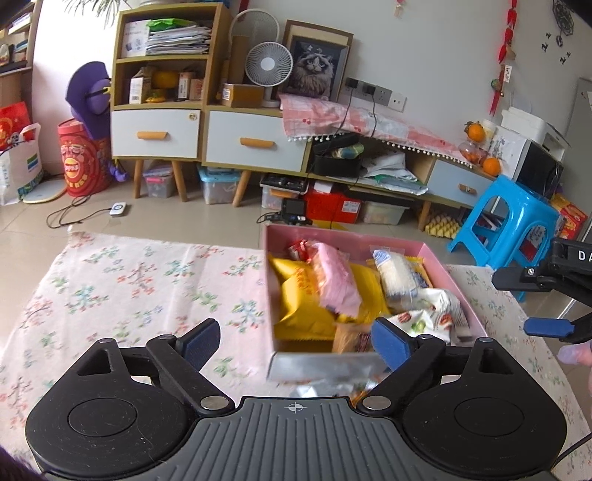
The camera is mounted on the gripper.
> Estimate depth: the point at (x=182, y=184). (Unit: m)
Its depth is about 1.021 m.
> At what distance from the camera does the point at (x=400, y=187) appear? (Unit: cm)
Approximately 104.9 cm.
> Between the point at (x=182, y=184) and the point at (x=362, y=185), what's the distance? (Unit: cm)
It's about 71.6 cm.
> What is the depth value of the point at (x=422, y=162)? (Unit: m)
Roughly 1.072 m.
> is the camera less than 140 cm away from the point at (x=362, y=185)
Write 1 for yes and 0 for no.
1
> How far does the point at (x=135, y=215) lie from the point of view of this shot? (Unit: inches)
Depth: 36.5 in.
